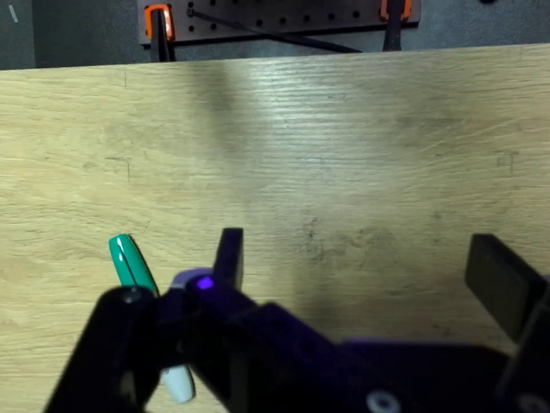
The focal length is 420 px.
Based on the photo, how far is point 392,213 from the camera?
0.300 meters

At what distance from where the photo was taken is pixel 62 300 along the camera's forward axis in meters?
0.353

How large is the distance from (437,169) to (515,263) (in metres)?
0.170

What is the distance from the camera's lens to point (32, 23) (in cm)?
129.2

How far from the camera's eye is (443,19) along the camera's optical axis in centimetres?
105.8

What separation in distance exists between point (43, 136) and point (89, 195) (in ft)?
0.203

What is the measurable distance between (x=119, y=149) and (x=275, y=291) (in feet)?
0.542

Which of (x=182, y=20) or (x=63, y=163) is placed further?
(x=182, y=20)

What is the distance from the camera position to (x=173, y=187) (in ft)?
1.064

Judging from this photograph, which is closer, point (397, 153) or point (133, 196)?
point (397, 153)

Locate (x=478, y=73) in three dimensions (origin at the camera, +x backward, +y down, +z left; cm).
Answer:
(-28.4, -8.9, -13.6)

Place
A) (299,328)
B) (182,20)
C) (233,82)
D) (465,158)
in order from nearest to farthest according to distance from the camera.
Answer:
(299,328) → (465,158) → (233,82) → (182,20)

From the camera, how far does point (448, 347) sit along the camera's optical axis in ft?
0.311

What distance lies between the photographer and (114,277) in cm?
34.2

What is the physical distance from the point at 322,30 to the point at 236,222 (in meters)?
0.875

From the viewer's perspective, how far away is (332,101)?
30.0 cm

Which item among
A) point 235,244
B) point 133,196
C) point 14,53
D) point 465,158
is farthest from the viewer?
point 14,53

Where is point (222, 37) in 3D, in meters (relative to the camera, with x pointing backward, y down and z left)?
(-1.097, -0.441, 0.139)

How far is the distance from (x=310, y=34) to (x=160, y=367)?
1078mm

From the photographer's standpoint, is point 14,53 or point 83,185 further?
point 14,53

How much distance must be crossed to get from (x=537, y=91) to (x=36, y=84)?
37.0cm

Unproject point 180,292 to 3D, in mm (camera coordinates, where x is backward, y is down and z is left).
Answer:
(-119, 24, 27)

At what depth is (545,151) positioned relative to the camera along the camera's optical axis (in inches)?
11.07
